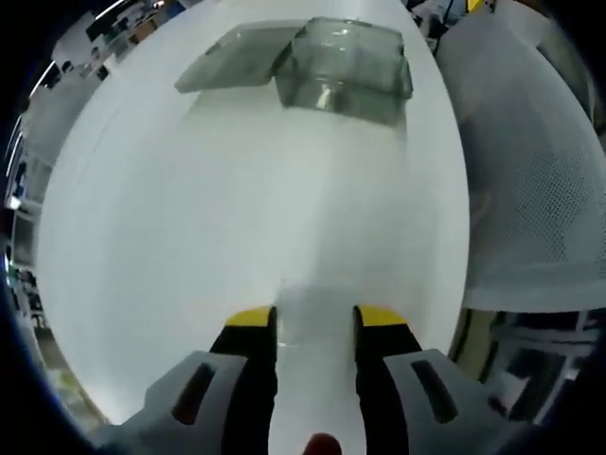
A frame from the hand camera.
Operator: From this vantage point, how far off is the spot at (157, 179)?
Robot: The depth of the spot at (157, 179) is 15.9 centimeters.
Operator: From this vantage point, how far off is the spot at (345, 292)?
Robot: The depth of the spot at (345, 292) is 13.3 centimeters.
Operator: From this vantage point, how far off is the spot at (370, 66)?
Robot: The depth of the spot at (370, 66) is 19.1 centimeters.
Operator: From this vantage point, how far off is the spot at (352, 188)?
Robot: The depth of the spot at (352, 188) is 15.1 centimeters.
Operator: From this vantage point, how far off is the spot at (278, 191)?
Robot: The depth of the spot at (278, 191) is 15.2 centimeters.
